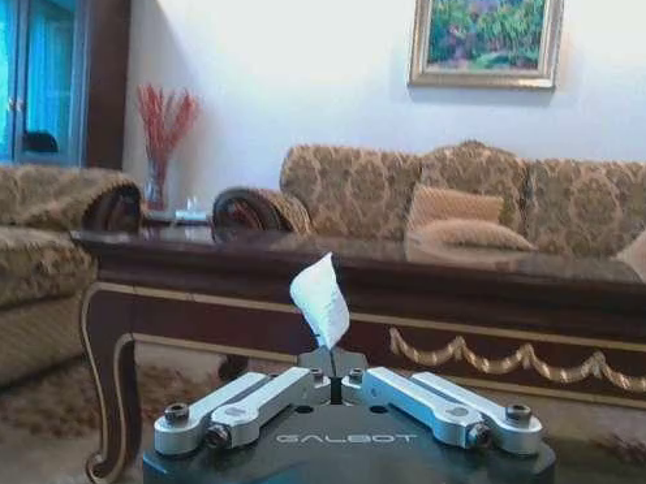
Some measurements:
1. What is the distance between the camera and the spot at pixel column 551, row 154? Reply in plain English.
The spot at pixel column 551, row 154 lies at roughly 2862 mm from the camera.
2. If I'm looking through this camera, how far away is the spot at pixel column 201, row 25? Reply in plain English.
The range from the camera to the spot at pixel column 201, row 25 is 3193 mm.
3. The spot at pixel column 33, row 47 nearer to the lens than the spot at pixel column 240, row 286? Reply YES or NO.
NO.
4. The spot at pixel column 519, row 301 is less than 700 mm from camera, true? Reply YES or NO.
NO.
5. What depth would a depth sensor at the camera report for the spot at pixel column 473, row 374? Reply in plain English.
Measured from the camera, the spot at pixel column 473, row 374 is 881 mm away.
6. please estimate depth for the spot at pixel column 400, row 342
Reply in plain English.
From the lens, the spot at pixel column 400, row 342 is about 897 mm away.
